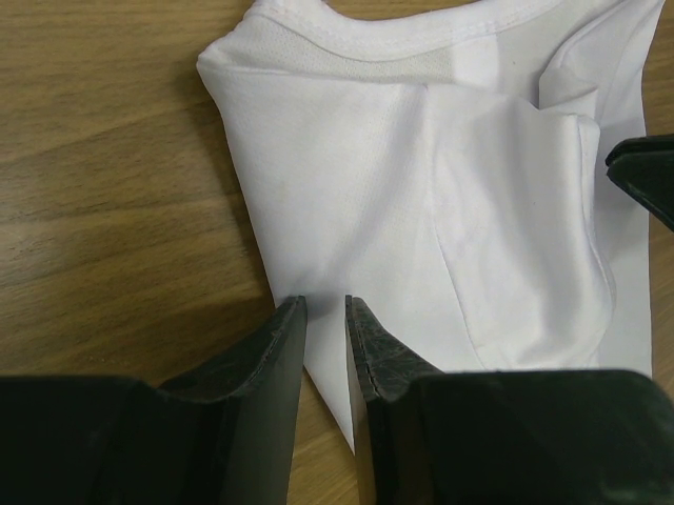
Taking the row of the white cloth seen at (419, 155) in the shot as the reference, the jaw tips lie below it.
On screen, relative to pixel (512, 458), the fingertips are higher.
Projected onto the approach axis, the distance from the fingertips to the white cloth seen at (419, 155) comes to 52mm.
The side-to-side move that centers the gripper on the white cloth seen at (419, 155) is 37mm right.
